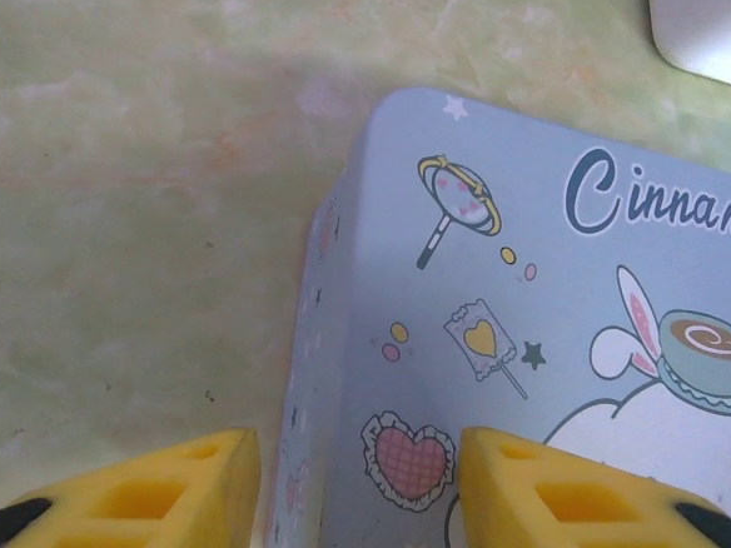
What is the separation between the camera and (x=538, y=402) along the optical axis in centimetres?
10.4

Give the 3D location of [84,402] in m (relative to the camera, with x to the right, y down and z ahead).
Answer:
(-0.082, 0.037, 0.141)

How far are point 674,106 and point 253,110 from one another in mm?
207

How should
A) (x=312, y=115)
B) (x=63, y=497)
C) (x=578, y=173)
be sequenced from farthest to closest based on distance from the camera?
1. (x=312, y=115)
2. (x=578, y=173)
3. (x=63, y=497)

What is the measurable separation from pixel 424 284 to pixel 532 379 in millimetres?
31

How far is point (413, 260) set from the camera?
0.105 metres

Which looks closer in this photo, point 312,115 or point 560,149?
point 560,149

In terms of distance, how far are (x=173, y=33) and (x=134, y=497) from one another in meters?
0.159

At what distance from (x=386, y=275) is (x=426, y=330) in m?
0.014

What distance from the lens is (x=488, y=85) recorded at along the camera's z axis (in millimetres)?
211

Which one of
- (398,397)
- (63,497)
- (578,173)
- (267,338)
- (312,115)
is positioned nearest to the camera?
(63,497)

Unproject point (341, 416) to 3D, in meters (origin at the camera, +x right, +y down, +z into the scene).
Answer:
(-0.005, 0.027, 0.094)

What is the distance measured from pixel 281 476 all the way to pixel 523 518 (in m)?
0.099

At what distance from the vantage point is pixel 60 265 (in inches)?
5.73

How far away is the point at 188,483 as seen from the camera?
68 millimetres

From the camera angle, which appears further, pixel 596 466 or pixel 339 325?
pixel 339 325

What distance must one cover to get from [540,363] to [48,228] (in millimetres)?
144

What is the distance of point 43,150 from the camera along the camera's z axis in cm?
15.0

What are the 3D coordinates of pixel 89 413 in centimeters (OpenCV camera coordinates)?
(-8.0, 4.1, 14.1)

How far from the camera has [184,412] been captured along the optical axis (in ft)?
0.488

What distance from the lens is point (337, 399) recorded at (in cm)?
9.5

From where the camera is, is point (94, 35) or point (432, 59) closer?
point (94, 35)

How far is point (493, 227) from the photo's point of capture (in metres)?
0.110
